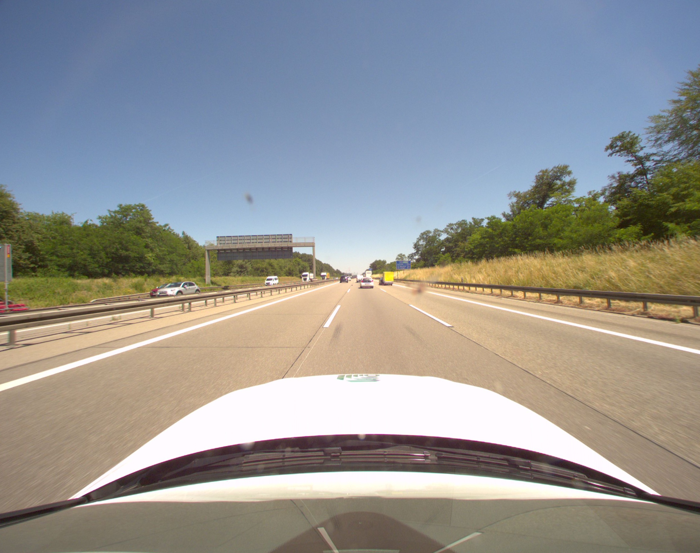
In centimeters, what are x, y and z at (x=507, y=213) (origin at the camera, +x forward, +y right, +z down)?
(7683, 4475, -1776)

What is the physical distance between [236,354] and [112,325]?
6381 mm

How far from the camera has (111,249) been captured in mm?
37158

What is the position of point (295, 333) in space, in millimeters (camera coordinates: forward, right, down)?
(6905, -1575, 1517)

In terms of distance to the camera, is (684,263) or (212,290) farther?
(212,290)

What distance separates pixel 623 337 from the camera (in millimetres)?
6075

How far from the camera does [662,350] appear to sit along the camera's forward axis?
5.07 metres

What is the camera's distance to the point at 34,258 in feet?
104

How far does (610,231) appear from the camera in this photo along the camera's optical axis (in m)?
24.6

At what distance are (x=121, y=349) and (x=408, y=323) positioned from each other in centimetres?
710

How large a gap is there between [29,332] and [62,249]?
128 ft

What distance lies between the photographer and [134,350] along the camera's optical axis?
17.5 feet

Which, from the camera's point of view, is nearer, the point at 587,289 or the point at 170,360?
the point at 170,360

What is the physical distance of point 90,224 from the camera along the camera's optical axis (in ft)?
154

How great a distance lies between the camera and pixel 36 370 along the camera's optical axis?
13.9ft

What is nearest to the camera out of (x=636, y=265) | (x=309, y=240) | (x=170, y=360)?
(x=170, y=360)

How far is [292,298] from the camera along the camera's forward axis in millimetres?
17710

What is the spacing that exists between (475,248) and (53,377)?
174 ft

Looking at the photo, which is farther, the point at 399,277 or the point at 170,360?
the point at 399,277

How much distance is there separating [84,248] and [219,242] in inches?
704

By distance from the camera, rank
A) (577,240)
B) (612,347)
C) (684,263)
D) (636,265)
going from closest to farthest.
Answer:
(612,347), (684,263), (636,265), (577,240)

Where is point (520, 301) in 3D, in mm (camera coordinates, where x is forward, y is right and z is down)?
(14782, 9320, 1466)

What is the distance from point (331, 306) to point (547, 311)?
921cm
